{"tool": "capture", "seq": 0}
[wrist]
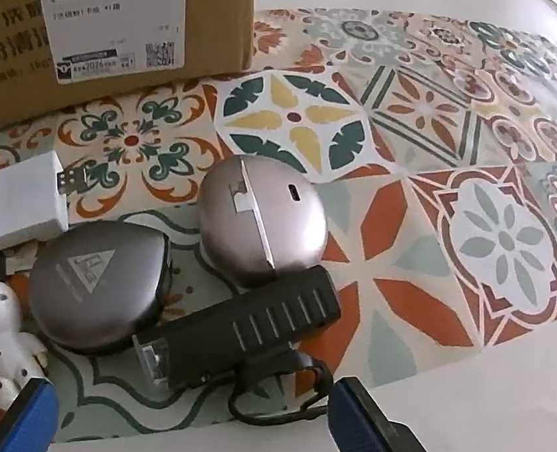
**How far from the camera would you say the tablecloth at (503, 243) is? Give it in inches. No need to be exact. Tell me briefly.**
About 8 inches from the camera.

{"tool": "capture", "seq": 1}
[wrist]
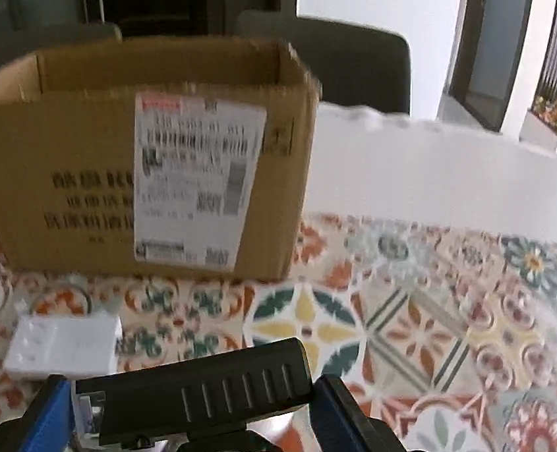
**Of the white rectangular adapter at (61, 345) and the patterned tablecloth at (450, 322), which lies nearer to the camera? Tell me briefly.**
The white rectangular adapter is closest.

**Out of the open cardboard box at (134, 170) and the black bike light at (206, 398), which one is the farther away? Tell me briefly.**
The open cardboard box is more distant.

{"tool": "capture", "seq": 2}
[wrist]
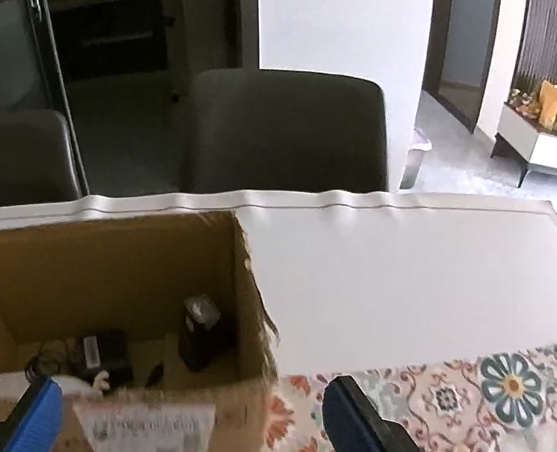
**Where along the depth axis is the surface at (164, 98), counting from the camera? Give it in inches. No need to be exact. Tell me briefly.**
It's 105 inches away.

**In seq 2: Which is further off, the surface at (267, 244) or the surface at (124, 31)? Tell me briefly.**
The surface at (124, 31) is further away.

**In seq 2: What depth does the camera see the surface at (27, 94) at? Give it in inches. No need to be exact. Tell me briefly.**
51 inches from the camera.

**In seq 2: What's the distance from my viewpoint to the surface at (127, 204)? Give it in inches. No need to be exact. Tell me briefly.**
Roughly 22 inches from the viewpoint.

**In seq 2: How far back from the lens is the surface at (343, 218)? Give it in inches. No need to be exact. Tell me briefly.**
About 22 inches from the camera.

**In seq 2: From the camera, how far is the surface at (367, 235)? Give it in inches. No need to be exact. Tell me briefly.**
About 21 inches.

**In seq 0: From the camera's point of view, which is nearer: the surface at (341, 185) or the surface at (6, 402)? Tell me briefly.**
The nearer one is the surface at (6, 402).

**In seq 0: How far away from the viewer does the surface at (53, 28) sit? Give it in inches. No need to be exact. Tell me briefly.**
Looks like 7 inches.

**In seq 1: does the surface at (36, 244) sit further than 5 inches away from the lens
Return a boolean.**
true

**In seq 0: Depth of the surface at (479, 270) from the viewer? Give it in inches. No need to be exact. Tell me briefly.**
I'd say 7 inches.

